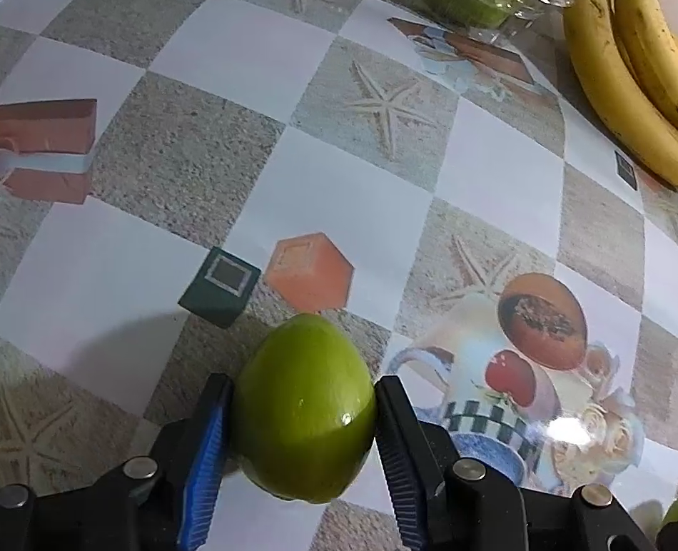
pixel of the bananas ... (649, 75)
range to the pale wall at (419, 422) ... No pale wall in this image
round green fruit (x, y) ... (302, 410)
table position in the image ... (220, 139)
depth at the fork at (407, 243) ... Not in view
